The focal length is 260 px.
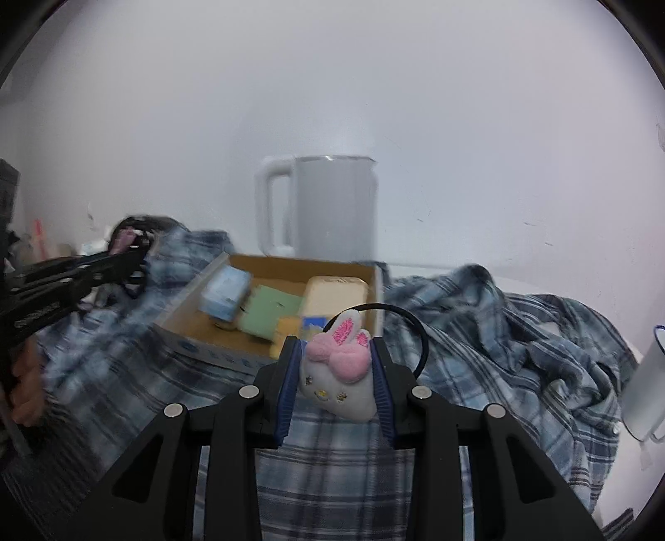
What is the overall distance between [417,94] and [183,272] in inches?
20.41

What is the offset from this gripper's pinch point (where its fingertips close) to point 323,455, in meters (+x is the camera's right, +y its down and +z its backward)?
(-0.007, 0.100, -0.034)

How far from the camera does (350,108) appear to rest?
39.7 centimetres

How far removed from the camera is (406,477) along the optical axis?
0.139m

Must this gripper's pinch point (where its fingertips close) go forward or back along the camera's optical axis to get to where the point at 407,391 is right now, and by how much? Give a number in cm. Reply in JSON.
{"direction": "back", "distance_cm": 5.2}

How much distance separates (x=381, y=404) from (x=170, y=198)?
67.5 cm

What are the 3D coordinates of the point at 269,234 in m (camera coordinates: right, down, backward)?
(-0.100, -0.069, -0.398)

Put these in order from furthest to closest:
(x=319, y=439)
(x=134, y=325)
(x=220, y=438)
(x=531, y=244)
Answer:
(x=531, y=244), (x=134, y=325), (x=319, y=439), (x=220, y=438)

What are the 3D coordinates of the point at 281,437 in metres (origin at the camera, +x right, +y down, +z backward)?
(-0.015, 0.048, -0.065)

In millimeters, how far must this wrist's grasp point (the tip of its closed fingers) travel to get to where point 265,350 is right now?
162

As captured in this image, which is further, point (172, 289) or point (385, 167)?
point (385, 167)

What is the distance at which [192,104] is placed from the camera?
0.425 meters

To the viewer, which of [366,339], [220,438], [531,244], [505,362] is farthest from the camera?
[531,244]

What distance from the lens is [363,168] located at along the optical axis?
355mm

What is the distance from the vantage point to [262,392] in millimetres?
74

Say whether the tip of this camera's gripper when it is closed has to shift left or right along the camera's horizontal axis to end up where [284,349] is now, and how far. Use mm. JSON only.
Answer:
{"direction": "left", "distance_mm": 20}

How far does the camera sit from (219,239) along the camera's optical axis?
447 millimetres

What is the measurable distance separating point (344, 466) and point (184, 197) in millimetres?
628

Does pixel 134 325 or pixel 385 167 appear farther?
pixel 385 167

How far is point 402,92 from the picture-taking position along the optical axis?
363 mm

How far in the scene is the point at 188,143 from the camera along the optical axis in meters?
0.470

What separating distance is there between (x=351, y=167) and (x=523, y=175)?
0.359 m

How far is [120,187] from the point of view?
545mm

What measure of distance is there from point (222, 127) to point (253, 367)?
49.2 centimetres

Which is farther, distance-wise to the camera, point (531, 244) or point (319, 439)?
point (531, 244)

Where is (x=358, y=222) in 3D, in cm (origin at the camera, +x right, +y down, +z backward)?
(4.1, -8.5, -38.6)

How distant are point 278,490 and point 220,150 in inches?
22.94
